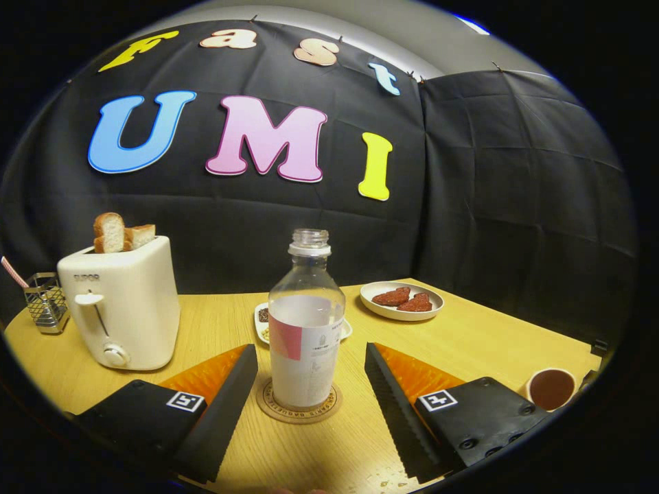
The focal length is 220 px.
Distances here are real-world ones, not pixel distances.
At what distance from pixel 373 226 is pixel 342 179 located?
235mm

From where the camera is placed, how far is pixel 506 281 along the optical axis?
740 mm

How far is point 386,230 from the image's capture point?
874mm

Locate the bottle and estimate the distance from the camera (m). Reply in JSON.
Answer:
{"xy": [305, 322], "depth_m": 0.141}

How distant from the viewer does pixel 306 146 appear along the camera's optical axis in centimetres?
61.2

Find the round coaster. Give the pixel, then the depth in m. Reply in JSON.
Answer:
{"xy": [299, 416], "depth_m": 0.147}

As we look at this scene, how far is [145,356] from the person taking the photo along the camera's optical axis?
0.493 feet

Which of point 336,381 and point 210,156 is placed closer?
point 336,381

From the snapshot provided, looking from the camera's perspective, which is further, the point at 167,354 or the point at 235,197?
the point at 235,197

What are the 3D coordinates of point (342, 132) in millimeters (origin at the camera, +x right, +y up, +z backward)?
(51, 452, -682)

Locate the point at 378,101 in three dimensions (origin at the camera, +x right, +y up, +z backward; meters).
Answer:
(0.225, 0.736, -0.772)

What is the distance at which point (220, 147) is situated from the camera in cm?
47.0

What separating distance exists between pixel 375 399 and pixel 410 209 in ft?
3.011

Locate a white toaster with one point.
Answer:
(122, 301)

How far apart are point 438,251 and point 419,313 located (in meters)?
0.707

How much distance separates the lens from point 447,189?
0.964 meters

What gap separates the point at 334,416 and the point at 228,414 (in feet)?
0.467

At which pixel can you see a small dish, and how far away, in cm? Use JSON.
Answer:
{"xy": [262, 326], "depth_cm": 33.4}

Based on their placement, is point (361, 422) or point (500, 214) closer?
point (361, 422)

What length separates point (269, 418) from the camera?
0.143 m

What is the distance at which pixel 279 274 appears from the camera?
2.038 ft

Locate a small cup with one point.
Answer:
(550, 388)
